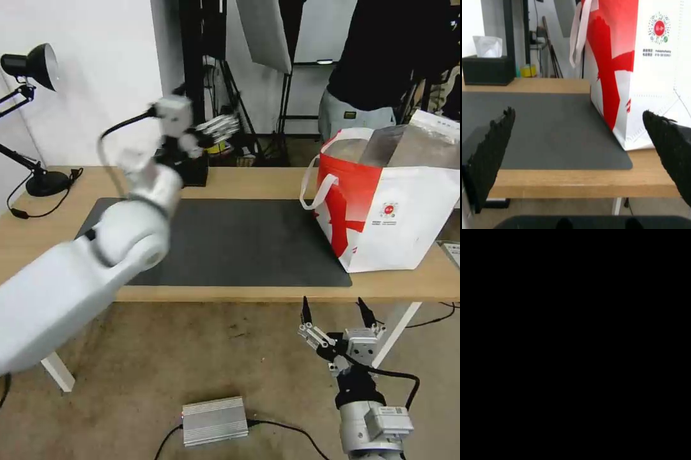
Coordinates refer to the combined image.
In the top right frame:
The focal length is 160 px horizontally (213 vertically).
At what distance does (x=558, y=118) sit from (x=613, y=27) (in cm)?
24.0

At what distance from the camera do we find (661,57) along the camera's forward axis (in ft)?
1.030

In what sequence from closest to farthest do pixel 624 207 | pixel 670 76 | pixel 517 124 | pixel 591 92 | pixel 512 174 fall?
pixel 512 174 < pixel 670 76 < pixel 517 124 < pixel 591 92 < pixel 624 207

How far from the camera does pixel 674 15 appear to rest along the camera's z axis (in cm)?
30.6

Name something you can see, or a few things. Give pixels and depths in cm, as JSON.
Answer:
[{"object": "black tissue box", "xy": [486, 68], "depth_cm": 67.7}]

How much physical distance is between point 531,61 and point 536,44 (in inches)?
10.80

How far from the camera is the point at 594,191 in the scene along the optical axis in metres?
0.280

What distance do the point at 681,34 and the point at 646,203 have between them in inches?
46.99

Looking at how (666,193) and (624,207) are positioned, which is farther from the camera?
(624,207)

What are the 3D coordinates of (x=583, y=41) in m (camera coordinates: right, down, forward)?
(0.015, -0.126, 0.356)

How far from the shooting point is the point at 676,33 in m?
0.311

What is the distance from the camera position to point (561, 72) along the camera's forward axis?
286.0 centimetres

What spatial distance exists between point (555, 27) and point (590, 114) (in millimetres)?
2595

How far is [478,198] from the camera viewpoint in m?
0.072

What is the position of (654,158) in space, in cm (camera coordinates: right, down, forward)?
(16.9, 7.0, 34.3)

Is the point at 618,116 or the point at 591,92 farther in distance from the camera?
the point at 591,92

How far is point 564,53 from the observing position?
2.919m

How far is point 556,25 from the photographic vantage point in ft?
9.058
